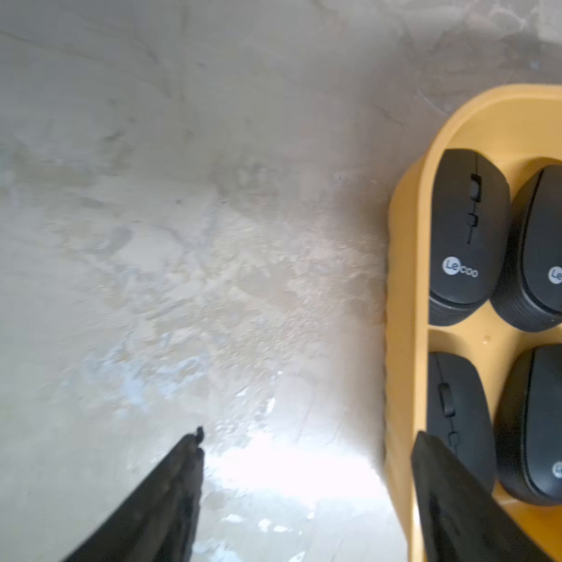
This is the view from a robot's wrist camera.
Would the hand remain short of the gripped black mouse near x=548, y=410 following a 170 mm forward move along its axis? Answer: no
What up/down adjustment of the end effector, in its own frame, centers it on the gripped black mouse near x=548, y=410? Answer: down 64 mm
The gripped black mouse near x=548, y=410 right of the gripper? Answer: yes
